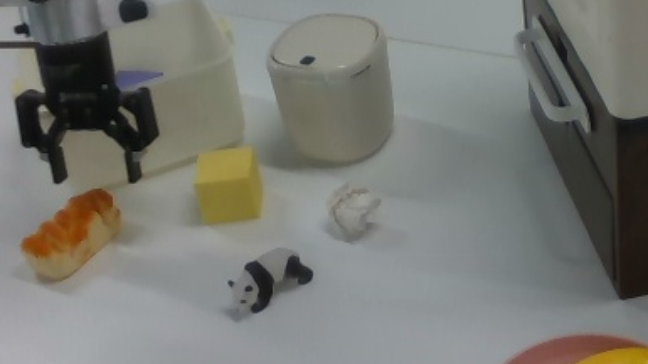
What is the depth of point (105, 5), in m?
1.043
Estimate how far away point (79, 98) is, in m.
1.081
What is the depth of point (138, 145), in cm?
109.5
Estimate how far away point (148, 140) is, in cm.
108.5
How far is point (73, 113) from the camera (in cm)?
108.8
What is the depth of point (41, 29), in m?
1.023
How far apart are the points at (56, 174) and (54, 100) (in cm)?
8.8
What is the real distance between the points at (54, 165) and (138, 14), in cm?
19.6
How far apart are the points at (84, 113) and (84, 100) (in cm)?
1.5
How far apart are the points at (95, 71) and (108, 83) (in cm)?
2.3
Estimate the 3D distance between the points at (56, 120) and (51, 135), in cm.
2.0
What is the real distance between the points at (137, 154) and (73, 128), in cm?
7.3
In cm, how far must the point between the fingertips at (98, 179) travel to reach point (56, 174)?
4.5
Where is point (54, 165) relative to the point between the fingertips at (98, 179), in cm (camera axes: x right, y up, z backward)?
-4.5, 1.6, 1.1
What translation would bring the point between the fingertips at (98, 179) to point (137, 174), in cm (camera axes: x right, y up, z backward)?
4.7, 0.7, 1.8
